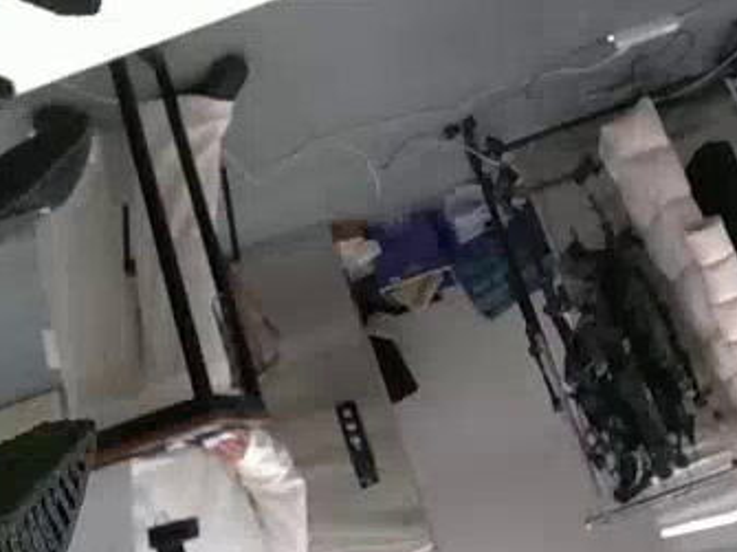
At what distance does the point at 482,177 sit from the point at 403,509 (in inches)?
57.19

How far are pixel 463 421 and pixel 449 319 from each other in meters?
0.567

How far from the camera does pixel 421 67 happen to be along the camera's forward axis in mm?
2751

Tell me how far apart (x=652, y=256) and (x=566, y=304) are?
0.374 m

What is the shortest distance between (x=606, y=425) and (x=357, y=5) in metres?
1.713

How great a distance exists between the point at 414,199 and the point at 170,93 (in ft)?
6.355

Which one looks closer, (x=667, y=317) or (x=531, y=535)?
(x=667, y=317)

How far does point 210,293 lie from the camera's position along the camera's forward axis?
2237 mm

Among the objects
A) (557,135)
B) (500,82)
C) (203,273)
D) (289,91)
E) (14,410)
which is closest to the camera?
(203,273)

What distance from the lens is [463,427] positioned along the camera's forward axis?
485.1 centimetres

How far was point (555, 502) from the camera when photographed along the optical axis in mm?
4674

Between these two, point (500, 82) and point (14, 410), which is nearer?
point (500, 82)

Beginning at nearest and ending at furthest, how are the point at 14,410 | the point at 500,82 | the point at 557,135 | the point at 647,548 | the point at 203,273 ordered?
the point at 203,273, the point at 500,82, the point at 557,135, the point at 647,548, the point at 14,410

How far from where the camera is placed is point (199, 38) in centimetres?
221.7

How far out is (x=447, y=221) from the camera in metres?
4.240

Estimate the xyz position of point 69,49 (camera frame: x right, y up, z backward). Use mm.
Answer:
(-271, 207, -795)

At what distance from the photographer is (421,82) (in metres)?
2.857

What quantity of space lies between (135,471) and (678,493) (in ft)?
7.435

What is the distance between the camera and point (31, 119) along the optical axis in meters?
2.327

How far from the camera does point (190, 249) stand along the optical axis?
2.240 metres

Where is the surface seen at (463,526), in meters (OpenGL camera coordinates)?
(0.522, -1.359, -4.775)

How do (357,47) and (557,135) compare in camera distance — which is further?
(557,135)

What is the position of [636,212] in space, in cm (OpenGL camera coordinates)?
(99.3, 23.6, -312.4)
